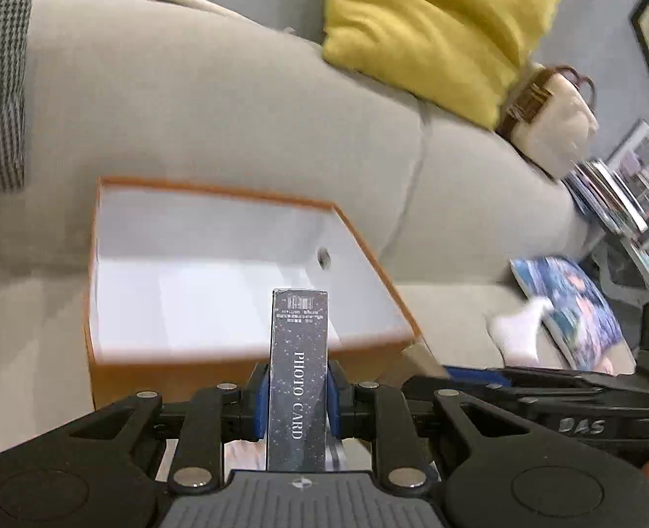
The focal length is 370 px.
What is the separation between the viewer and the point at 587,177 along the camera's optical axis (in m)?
0.83

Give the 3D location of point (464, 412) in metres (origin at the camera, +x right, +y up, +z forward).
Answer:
(0.038, -0.039, 0.087)

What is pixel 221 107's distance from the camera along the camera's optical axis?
0.37 m

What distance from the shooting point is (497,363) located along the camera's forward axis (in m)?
0.57

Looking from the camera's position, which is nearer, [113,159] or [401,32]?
[113,159]

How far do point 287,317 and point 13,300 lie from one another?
0.35m

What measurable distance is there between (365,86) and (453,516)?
1.584 feet

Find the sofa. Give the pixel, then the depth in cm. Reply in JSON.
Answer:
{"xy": [212, 118], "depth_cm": 36.9}

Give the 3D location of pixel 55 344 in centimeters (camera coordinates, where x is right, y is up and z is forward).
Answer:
(-26.5, -7.7, 28.5)

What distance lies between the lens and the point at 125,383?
0.20 meters

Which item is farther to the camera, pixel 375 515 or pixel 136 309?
pixel 136 309

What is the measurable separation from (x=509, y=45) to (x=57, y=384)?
30.14 inches

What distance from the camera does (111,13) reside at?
0.900ft

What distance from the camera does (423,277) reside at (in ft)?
2.15

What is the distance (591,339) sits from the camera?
2.181ft

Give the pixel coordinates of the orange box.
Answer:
[221,378]

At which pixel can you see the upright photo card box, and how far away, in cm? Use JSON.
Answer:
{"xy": [298, 373], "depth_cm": 12.5}

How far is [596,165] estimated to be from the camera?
0.85 metres

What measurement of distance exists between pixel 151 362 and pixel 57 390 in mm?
158

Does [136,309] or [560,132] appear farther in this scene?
[560,132]
